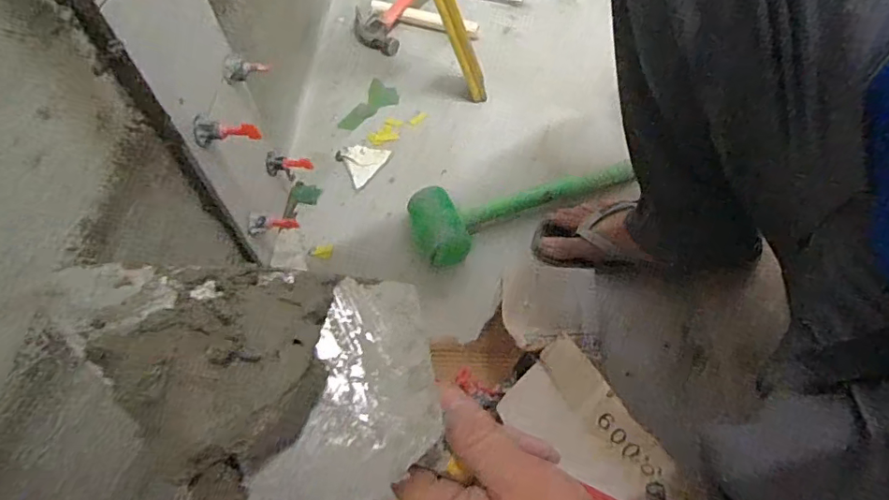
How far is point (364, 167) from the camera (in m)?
0.814
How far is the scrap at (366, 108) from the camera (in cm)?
88.1
